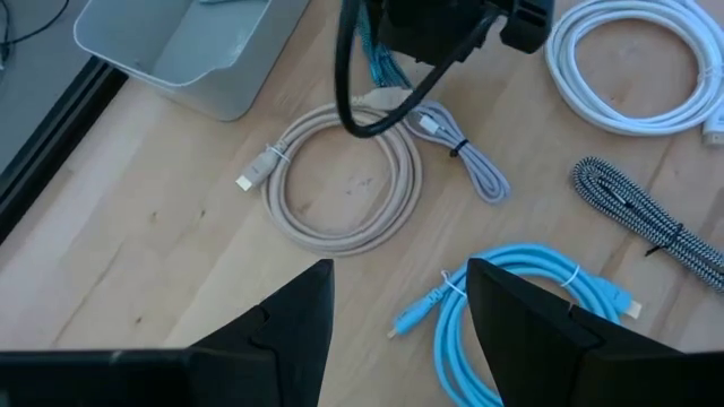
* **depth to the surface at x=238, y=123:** 36.2 cm
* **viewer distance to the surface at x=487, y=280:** 9.0 cm
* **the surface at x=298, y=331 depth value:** 7.0 cm
